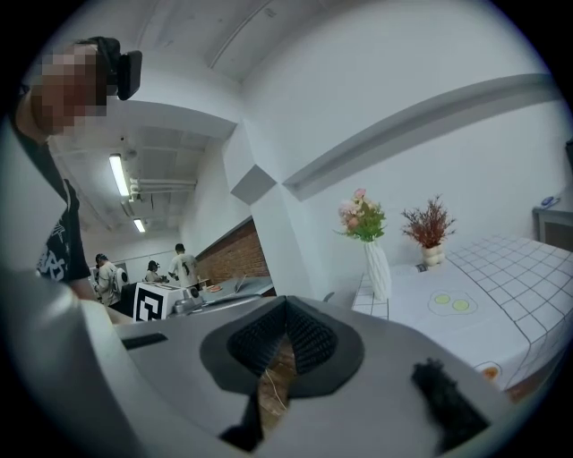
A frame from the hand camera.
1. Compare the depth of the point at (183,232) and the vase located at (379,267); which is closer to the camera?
The vase located at (379,267)
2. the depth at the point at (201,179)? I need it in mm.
2115 mm
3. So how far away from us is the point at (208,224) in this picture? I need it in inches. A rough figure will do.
83 in
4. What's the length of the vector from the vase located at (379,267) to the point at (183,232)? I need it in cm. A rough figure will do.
516 cm
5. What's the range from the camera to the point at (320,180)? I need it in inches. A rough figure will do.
36 in
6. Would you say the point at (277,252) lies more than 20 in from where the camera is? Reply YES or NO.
YES
